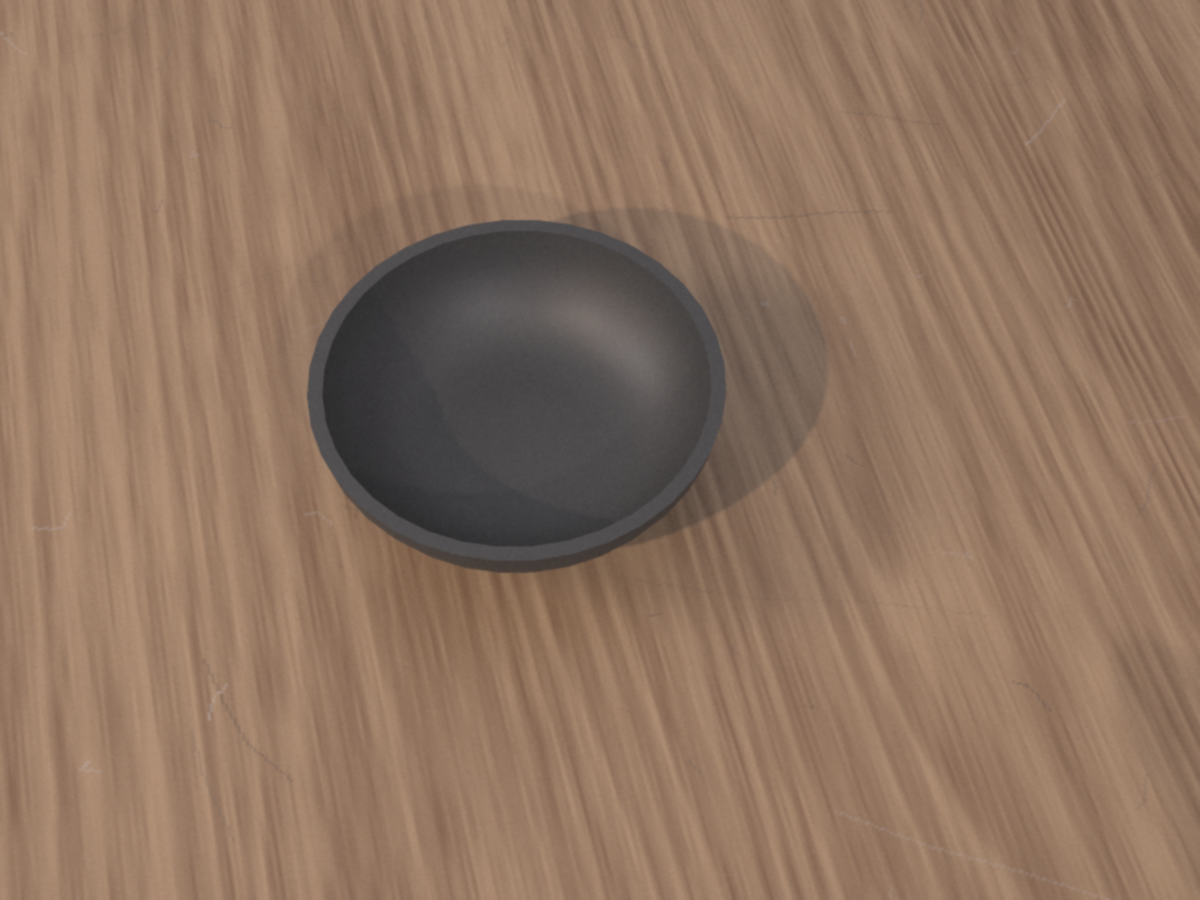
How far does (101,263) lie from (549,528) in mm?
124

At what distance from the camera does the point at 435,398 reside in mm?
390

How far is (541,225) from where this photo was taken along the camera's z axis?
1.276 ft

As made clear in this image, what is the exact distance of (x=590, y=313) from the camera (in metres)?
0.395

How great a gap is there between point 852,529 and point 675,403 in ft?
0.145

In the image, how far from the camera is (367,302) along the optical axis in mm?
381

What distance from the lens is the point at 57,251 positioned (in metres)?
0.417

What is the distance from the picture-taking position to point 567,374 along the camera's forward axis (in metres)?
0.394

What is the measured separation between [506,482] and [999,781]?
113mm

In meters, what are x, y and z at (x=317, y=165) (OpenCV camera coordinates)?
(-0.066, -0.066, 0.431)

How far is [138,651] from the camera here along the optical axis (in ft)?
1.186

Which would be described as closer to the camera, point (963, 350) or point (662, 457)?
point (662, 457)

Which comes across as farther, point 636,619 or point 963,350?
point 963,350

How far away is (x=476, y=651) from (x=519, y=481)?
38 mm

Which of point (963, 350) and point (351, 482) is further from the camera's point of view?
point (963, 350)

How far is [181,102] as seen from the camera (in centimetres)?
44.2

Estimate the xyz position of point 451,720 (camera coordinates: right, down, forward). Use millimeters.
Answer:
(-28, 52, 354)
